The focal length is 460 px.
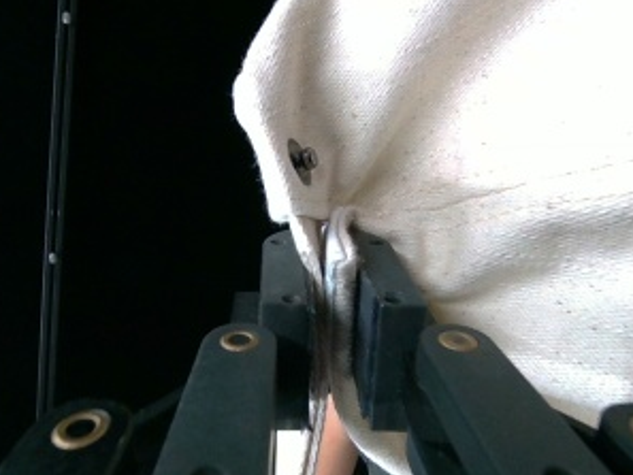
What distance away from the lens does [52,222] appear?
100.0 centimetres

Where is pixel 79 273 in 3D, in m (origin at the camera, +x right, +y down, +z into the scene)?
(-0.561, 0.086, 1.052)

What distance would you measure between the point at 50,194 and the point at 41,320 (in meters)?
0.295

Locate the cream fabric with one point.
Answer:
(525,141)

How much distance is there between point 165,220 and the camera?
114.0 centimetres

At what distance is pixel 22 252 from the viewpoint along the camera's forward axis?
0.991 meters

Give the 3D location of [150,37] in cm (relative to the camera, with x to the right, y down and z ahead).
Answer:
(-39.0, -47.0, 105.5)

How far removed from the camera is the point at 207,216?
119.5 cm

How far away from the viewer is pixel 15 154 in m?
0.956

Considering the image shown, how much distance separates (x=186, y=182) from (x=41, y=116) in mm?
353

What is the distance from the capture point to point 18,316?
1.009m

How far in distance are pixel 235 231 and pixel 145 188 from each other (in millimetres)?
261

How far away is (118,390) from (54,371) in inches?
6.54

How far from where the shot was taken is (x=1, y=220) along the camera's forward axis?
3.156 feet

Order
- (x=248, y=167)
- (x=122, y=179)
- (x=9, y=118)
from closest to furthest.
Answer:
(x=9, y=118) < (x=122, y=179) < (x=248, y=167)

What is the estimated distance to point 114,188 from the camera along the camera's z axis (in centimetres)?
106.3

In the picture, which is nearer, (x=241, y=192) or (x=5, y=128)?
(x=5, y=128)

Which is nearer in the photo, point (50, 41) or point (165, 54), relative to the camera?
point (50, 41)
